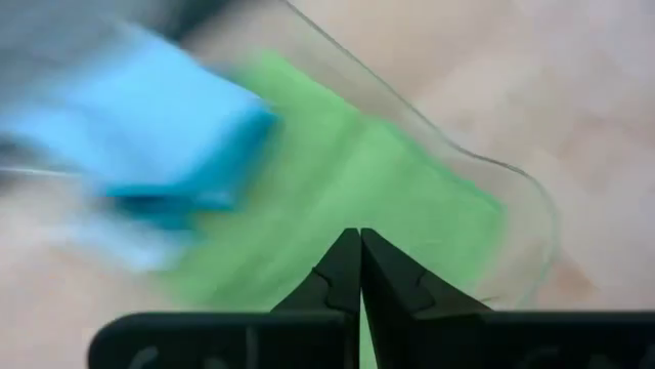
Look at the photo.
Between the green towel seen at (348, 195) and the folded blue towel seen at (165, 134), the one that comes first in depth is the folded blue towel.
The camera is separated from pixel (175, 110) by 168 mm.
Measured from the camera, pixel (601, 178) is 251 mm away.
Pixel (268, 254) has a depth from the camera of 197 mm.
Pixel (603, 97) is more remote from the camera than pixel (138, 310) by 36 mm.
Pixel (516, 254) sits 239 mm from the camera.
